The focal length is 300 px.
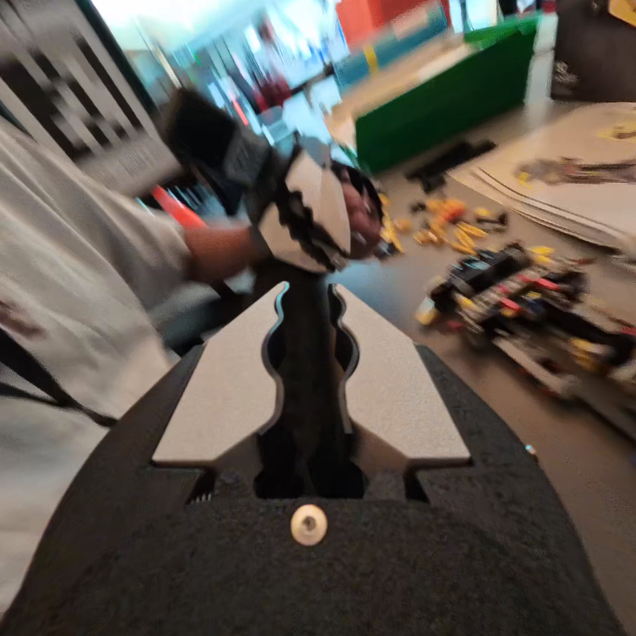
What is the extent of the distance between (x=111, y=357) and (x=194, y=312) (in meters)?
0.200

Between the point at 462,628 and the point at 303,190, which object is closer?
the point at 462,628

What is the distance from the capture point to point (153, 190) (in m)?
0.585

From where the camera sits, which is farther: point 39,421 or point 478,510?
point 39,421

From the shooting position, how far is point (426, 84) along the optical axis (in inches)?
17.35

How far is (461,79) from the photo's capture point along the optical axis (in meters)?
0.445

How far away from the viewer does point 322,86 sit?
1542mm

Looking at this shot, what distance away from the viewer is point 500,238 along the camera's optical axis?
0.971 ft

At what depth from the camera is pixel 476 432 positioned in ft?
0.226

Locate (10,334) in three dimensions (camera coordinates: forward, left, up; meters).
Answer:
(0.221, 0.228, -0.013)

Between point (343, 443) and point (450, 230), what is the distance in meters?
0.260

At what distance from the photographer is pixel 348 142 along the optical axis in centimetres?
53.1

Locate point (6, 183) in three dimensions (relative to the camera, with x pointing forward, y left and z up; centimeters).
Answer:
(26.9, 28.2, 12.2)

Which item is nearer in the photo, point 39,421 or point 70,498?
point 70,498

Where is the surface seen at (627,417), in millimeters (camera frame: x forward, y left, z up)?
(154, -157, -51)

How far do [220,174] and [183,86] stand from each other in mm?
61

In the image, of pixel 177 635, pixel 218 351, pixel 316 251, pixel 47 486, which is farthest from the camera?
pixel 47 486

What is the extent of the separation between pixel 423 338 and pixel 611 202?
19.4cm

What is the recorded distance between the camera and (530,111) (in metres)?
0.454

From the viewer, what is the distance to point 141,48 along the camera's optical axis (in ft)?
11.956

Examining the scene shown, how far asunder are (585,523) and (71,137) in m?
0.739

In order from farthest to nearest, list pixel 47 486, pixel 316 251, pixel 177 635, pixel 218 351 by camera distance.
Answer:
pixel 47 486
pixel 316 251
pixel 218 351
pixel 177 635

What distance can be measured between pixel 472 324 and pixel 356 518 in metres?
0.190
